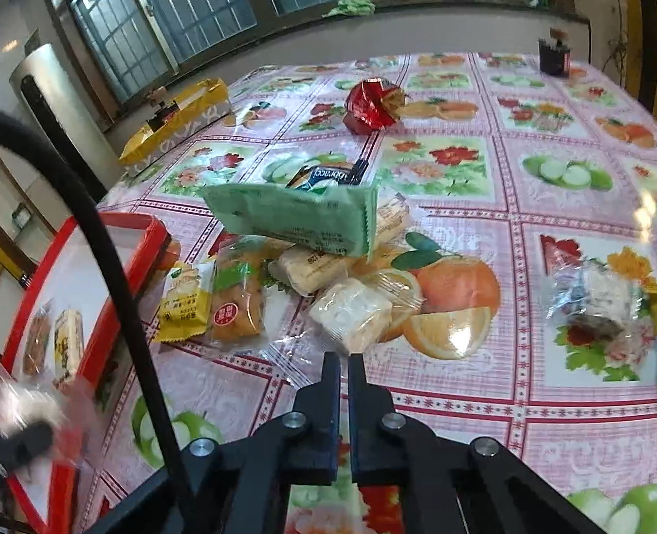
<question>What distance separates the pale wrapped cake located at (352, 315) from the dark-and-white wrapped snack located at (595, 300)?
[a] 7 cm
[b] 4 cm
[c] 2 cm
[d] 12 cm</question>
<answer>[d]</answer>
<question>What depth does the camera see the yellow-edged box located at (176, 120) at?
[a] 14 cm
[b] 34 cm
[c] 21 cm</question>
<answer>[b]</answer>
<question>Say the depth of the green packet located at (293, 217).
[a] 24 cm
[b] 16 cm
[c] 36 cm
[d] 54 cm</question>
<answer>[b]</answer>
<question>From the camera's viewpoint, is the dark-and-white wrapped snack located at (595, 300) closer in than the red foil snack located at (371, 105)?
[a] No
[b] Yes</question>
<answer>[b]</answer>
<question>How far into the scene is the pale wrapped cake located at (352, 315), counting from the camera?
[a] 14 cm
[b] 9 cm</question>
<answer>[a]</answer>
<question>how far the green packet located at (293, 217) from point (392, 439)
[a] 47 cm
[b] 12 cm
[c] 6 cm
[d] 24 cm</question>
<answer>[b]</answer>
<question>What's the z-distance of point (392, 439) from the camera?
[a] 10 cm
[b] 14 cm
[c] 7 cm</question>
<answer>[c]</answer>
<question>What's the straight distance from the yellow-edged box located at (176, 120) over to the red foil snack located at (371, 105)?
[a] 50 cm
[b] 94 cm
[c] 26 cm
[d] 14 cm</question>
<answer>[c]</answer>
